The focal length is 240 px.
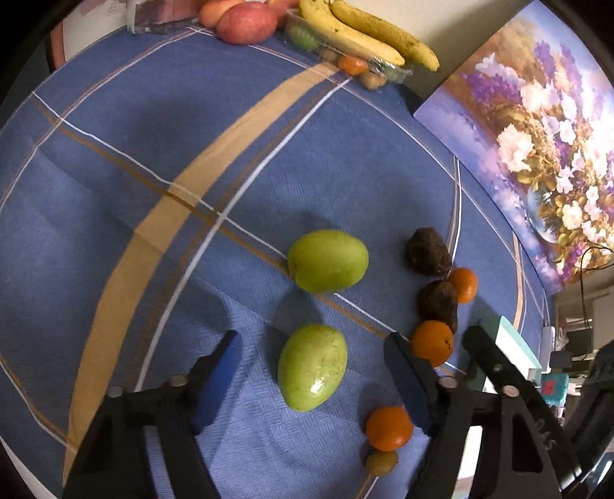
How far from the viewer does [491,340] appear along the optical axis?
0.383ft

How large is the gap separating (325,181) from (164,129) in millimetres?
136

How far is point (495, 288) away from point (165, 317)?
351mm

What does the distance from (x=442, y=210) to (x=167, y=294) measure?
261 mm

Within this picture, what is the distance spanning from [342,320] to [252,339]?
61 mm

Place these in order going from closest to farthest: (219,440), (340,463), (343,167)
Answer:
(219,440)
(340,463)
(343,167)

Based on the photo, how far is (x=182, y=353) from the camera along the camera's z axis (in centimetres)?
11.4

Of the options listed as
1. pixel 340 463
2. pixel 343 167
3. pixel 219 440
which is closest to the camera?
pixel 219 440

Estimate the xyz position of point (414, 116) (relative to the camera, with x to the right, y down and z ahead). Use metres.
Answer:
(0.147, -0.216, 0.258)

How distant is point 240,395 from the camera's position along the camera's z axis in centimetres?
12.1

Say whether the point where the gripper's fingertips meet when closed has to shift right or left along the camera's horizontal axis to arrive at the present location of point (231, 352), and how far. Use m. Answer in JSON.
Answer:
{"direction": "left", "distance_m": 0.035}

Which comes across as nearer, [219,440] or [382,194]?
[219,440]

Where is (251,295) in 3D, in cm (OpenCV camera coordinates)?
(-3.5, 1.5, 13.7)

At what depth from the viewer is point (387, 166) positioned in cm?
20.4

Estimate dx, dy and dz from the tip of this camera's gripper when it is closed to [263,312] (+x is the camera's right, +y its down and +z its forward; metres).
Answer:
(-0.028, -0.009, 0.007)

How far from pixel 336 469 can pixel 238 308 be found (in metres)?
0.141

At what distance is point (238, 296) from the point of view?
134mm

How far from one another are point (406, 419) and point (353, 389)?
0.150 ft

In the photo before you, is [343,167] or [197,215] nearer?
[197,215]

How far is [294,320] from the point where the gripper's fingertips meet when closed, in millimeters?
16

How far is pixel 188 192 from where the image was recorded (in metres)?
0.133

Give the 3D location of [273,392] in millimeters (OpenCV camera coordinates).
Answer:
(-23, 75, 129)

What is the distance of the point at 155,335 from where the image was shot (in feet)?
0.362

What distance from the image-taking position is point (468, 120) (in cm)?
22.5

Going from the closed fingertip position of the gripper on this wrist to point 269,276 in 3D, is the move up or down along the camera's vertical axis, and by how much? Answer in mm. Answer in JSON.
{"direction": "up", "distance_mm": 31}

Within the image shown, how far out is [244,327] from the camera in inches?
5.17

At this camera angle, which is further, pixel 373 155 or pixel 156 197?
pixel 373 155
